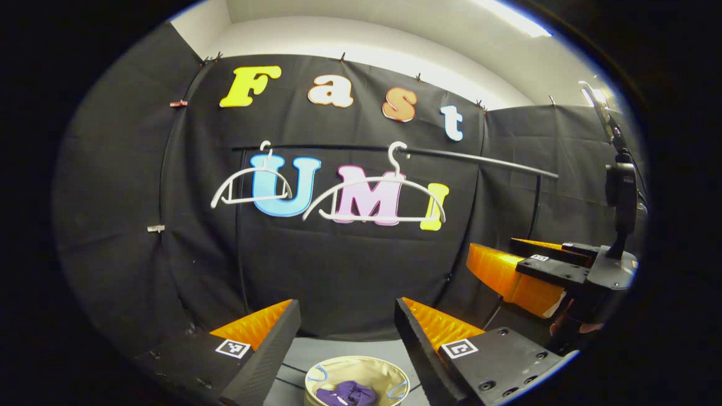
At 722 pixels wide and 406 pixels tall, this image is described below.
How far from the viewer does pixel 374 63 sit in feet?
3.246

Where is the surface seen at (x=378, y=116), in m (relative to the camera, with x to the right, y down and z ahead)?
(0.100, -0.526, 0.983)

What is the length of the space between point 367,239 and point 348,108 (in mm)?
781

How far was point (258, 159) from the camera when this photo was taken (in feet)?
2.753

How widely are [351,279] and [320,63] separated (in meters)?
1.387

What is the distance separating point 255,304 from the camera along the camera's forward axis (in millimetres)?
896

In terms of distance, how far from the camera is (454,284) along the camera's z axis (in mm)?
1175

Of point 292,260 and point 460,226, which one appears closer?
point 292,260

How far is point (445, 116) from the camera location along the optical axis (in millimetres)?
1099

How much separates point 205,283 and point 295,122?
3.772 feet

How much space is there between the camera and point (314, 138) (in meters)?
0.908

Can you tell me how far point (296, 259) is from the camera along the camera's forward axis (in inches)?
36.50

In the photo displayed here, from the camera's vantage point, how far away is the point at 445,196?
112.5 cm

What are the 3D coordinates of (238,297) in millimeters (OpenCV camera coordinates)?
(-713, 627, 884)

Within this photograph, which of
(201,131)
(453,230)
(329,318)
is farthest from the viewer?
(453,230)

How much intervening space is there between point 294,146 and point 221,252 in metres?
0.802

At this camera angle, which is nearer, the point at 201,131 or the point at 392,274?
the point at 201,131
